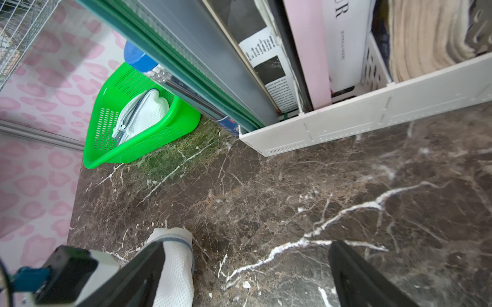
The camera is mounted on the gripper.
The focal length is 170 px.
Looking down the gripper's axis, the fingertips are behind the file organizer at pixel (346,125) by 14.5 cm.
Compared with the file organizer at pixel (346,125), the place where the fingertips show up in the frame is lower.
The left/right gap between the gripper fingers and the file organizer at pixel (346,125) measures 12.6 cm to the right.
